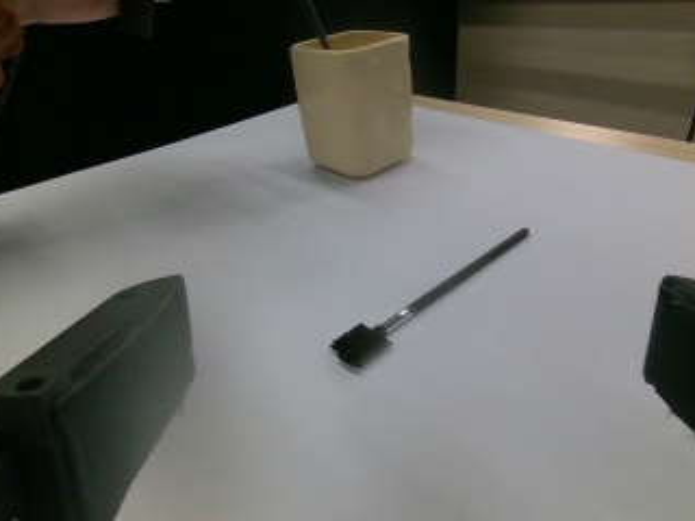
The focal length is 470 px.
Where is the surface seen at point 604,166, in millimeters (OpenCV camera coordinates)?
(218, -80, 384)

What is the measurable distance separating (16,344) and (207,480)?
0.172m

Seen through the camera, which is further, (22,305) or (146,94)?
(146,94)

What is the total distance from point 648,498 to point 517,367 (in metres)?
0.072

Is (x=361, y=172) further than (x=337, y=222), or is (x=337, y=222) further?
(x=361, y=172)

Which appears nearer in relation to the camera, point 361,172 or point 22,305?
point 22,305

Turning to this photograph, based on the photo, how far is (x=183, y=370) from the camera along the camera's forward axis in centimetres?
8.6

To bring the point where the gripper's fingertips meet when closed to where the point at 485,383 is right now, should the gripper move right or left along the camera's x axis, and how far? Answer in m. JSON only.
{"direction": "right", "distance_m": 0.049}

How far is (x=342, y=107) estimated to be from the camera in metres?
0.383

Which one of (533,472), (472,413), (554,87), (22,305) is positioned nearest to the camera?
(533,472)

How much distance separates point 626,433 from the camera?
18.3cm

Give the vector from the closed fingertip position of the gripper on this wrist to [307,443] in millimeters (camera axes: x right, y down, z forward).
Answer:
(-32, 72, 91)

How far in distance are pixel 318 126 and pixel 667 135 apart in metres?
1.292

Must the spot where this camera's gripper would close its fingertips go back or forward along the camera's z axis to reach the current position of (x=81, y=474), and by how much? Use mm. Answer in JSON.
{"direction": "back", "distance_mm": 50}

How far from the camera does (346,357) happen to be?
9.37 inches

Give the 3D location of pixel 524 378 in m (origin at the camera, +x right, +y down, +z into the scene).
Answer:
(0.082, 0.055, 0.213)

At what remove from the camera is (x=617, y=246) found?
0.288 metres

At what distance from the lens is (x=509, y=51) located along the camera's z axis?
1.484 metres

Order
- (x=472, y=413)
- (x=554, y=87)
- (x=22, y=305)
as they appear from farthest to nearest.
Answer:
(x=554, y=87), (x=22, y=305), (x=472, y=413)

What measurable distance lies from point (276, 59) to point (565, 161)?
771 millimetres

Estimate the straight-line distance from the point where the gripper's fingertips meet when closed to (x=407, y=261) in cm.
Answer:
19.6

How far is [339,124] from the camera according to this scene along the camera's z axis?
1.292ft

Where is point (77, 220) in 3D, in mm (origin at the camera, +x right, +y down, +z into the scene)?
(-238, -36, 428)

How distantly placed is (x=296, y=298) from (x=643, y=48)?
138.5 cm

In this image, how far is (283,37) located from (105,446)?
1.059 m

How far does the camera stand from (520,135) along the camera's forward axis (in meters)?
0.463

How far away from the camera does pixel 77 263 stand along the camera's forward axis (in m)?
0.361
